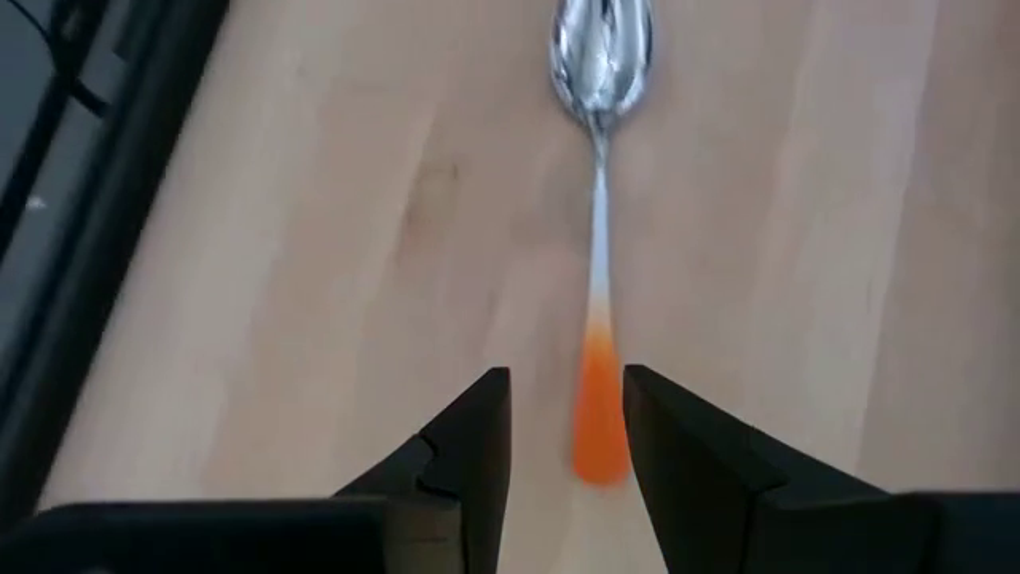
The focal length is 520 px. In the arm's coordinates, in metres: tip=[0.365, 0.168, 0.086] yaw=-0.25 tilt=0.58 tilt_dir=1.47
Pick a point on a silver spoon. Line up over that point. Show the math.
Silver spoon: pixel (600, 48)
Where the gripper would land: (563, 393)
Error right in the picture ~ 0.017 m
Error up in the picture ~ 0.140 m
Picture right, in the arm's axes = (cos(yaw), sin(yaw)) = (cos(-0.25), sin(-0.25)) = (0.969, -0.247)
Picture up, in the arm's axes = (-sin(yaw), cos(yaw)) = (0.247, 0.969)
Move = error right * picture right + error up * picture up = 0.017 * (0.969, -0.247) + 0.140 * (0.247, 0.969) = (0.051, 0.131) m
Goal = tip + move = (0.365, 0.168) + (0.051, 0.131) = (0.416, 0.299) m
Length of the move = sqrt(0.051**2 + 0.131**2) = 0.141 m
Lined up already (within 0.02 m)? 0.141 >= 0.02, so no
